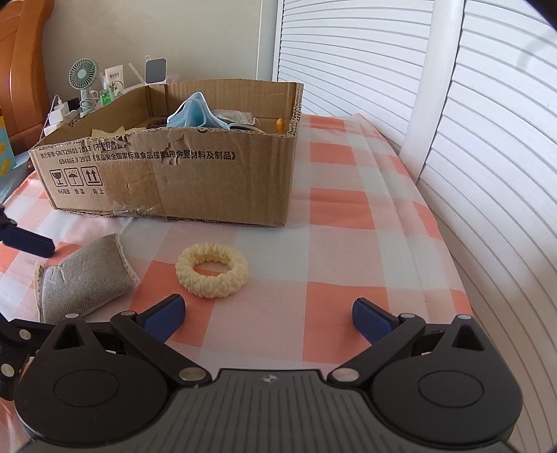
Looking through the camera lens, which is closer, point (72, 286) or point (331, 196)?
point (72, 286)

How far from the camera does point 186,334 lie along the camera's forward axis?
13.3 centimetres

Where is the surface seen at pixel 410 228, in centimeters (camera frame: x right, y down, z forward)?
(12.1, -0.8, 20.4)

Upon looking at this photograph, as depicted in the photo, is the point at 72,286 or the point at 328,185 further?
the point at 328,185

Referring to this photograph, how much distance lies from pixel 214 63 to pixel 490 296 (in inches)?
40.08

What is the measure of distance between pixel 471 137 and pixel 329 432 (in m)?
0.314

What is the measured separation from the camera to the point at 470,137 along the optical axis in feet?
0.701

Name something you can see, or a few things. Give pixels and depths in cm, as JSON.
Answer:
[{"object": "cream scrunchie", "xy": [212, 271], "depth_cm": 16.6}, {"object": "box", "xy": [195, 167], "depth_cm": 16.1}, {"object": "small fan", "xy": [84, 78], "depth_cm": 50.9}]

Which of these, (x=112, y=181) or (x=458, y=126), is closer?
(x=112, y=181)

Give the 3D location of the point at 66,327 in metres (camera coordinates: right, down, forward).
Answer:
(-0.077, 0.033, 0.070)

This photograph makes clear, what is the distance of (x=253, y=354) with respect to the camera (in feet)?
0.419

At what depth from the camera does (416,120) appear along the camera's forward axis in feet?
0.931

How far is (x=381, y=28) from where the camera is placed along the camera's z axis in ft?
1.030

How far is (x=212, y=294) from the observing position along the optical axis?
150 millimetres

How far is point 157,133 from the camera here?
145mm

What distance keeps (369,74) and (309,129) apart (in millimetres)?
205

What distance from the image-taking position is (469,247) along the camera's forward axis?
0.808ft

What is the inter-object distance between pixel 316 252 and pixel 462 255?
0.717 feet
